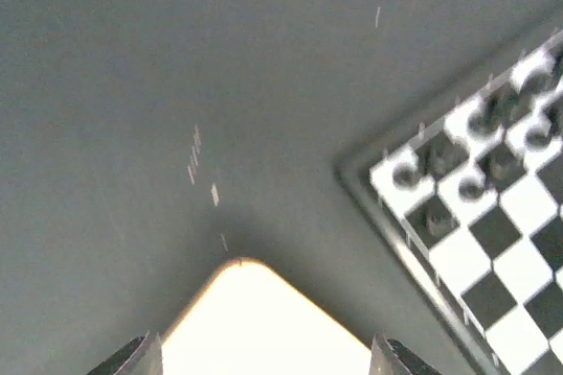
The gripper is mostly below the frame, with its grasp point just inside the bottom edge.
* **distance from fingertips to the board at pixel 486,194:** 23.4 cm.
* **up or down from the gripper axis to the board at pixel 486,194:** Down.
